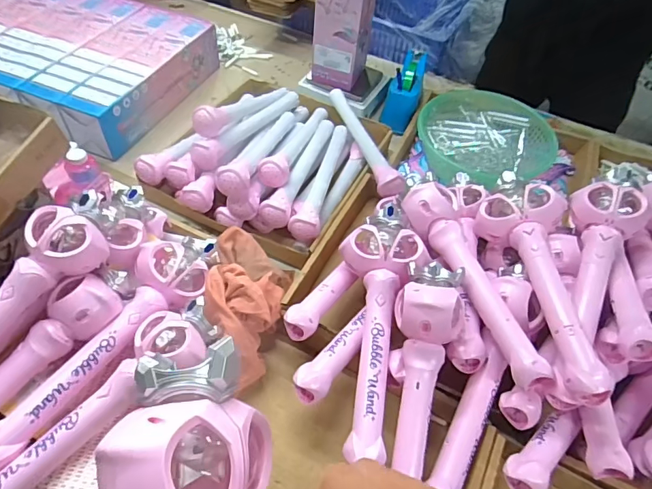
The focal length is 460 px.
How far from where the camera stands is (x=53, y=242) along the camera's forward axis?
0.58 m

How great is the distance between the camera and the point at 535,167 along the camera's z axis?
2.989 ft

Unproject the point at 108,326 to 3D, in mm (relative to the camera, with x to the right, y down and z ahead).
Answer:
(-284, 107, 599)

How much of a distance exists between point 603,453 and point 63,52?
1198 mm

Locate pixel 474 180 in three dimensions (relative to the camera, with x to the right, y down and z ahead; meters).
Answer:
(0.275, -0.118, 0.850)

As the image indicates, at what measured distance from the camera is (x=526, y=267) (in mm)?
654

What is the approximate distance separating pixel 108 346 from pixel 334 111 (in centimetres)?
65.6

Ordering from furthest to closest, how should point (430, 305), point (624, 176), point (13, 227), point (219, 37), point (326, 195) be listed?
1. point (219, 37)
2. point (326, 195)
3. point (624, 176)
4. point (13, 227)
5. point (430, 305)

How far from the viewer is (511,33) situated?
45.34 inches

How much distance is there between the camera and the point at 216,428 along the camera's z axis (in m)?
0.25

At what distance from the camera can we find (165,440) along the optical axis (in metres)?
0.23

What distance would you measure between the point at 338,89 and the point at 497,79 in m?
0.49

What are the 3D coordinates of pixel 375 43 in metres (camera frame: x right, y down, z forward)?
(0.136, -0.549, 1.250)

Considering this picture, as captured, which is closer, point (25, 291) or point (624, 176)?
point (25, 291)

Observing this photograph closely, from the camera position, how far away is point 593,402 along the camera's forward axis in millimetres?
526

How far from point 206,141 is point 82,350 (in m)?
0.40

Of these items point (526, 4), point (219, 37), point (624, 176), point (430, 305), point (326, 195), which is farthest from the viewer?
point (219, 37)

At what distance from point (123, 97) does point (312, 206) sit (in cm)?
45.0

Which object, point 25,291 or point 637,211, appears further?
point 637,211

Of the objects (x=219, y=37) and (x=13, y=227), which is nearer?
(x=13, y=227)

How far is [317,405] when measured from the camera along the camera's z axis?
2.151 ft

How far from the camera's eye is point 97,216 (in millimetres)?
605

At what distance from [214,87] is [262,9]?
230 millimetres
